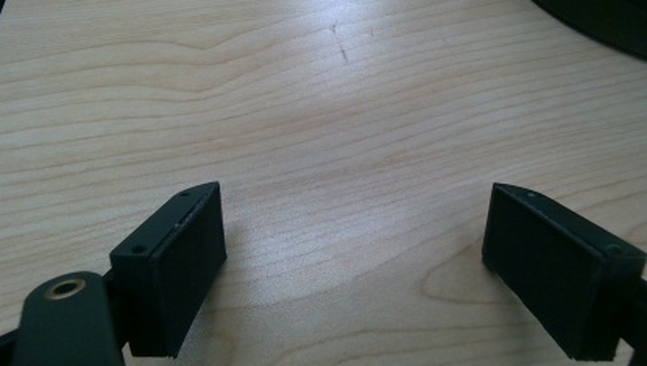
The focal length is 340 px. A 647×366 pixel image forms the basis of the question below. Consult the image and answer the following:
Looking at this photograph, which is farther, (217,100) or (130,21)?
(130,21)

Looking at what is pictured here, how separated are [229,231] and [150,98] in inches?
2.65

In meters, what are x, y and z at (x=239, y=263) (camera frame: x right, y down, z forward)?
(-0.026, 0.025, 0.103)

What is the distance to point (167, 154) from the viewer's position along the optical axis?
4.77 inches

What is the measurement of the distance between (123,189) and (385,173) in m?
0.09

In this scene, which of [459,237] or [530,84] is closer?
[459,237]

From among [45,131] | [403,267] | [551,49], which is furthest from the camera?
[551,49]

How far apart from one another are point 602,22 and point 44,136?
237 millimetres

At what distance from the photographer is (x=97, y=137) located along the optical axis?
0.409ft

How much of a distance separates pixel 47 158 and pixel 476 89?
164 millimetres

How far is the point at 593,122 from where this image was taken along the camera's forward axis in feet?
0.42

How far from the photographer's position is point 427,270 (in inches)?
4.00

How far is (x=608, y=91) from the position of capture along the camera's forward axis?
136mm

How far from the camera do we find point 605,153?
122 millimetres

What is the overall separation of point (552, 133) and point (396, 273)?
0.08m

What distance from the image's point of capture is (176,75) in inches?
5.48

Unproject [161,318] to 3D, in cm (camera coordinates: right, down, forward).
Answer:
(-3.0, 2.5, 6.2)

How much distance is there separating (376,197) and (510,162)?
0.05m

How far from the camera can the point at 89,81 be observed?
0.451 feet

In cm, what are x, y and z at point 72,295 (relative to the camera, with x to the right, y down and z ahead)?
(-4.2, 1.9, 5.6)

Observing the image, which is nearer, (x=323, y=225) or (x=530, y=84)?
(x=323, y=225)

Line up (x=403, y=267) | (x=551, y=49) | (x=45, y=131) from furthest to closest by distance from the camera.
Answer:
1. (x=551, y=49)
2. (x=45, y=131)
3. (x=403, y=267)

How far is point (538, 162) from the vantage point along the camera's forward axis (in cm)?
12.0
